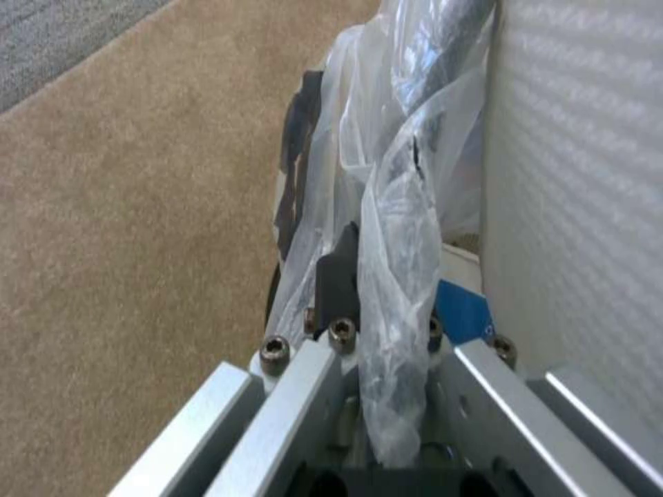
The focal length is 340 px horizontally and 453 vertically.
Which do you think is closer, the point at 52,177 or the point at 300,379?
the point at 300,379

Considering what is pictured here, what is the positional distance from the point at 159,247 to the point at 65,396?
0.455 feet

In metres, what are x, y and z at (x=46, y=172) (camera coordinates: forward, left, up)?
(0.382, 0.327, 0.068)

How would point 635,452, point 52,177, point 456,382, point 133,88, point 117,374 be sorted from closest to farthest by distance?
point 635,452 < point 456,382 < point 117,374 < point 52,177 < point 133,88

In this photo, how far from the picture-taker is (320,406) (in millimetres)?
80

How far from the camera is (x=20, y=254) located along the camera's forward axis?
33.9 cm

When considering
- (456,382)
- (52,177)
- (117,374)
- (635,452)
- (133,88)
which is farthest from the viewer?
(133,88)

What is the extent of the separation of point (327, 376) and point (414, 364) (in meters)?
0.026

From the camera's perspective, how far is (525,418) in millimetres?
68

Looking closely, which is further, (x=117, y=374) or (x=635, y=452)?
(x=117, y=374)

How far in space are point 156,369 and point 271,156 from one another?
0.852ft

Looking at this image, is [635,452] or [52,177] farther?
[52,177]

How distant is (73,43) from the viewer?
47.2 cm

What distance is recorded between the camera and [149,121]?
0.451 m

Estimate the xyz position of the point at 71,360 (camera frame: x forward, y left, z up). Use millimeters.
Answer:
(315, 246, -77)

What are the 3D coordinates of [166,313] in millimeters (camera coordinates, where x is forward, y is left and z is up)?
(358, 176, -49)

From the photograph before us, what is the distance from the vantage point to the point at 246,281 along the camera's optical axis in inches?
15.65

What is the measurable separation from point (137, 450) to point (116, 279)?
0.136 m

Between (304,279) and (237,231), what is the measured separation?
281 millimetres

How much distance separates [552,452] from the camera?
0.062m

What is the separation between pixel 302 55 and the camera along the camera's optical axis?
60.2cm

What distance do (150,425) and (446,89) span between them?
0.331 meters

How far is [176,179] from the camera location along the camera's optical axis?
425 mm
